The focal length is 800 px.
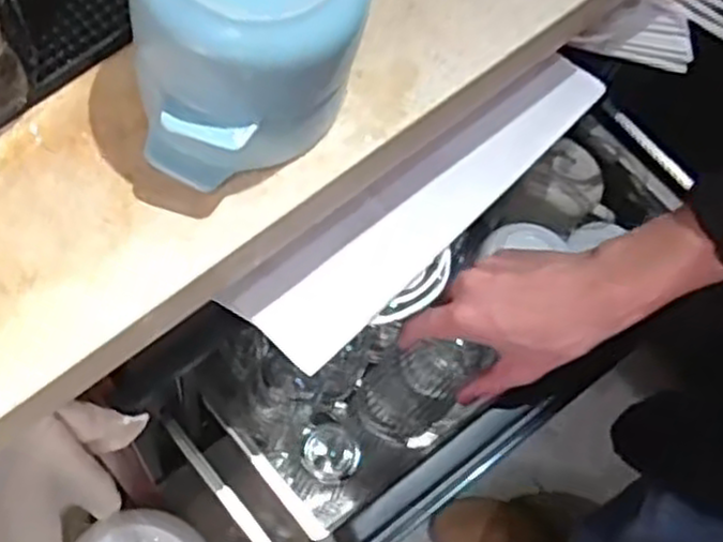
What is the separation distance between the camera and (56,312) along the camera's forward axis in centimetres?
34.2

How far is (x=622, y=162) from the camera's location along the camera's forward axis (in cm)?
77.6

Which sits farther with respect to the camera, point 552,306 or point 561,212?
point 561,212

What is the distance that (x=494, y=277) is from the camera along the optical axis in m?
0.516

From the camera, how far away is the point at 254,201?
0.386 meters

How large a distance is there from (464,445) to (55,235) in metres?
0.298

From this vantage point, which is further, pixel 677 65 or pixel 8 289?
pixel 677 65

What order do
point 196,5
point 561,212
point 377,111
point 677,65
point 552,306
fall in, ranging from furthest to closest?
point 561,212 > point 677,65 > point 552,306 > point 377,111 > point 196,5

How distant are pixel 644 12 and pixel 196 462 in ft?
1.474

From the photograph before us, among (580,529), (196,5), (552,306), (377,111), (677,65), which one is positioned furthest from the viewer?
(580,529)

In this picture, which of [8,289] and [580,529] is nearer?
[8,289]

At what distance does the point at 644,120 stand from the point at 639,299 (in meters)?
0.383

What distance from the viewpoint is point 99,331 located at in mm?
345

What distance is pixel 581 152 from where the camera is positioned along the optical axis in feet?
2.522

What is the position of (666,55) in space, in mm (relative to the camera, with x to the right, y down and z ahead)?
(192, -136, 596)

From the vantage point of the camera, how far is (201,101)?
13.57 inches

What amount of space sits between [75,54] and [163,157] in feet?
0.242

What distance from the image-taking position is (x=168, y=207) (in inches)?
14.74

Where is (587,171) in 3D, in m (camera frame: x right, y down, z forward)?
(0.188, -0.081, 0.766)

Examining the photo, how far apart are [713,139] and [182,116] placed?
1.997ft

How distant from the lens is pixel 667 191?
2.503 ft

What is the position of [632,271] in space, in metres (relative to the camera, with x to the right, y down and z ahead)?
(0.143, 0.003, 0.477)

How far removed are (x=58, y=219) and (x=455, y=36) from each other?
221mm
